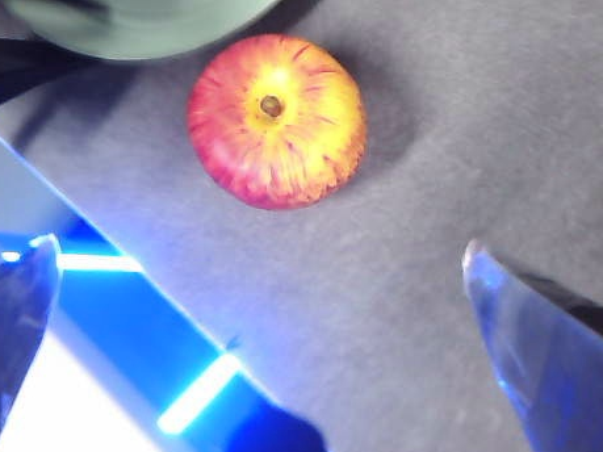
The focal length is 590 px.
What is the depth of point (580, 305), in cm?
10.3
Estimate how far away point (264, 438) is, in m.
0.268
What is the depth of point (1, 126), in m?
0.318
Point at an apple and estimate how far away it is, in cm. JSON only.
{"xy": [275, 116], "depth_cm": 22.5}
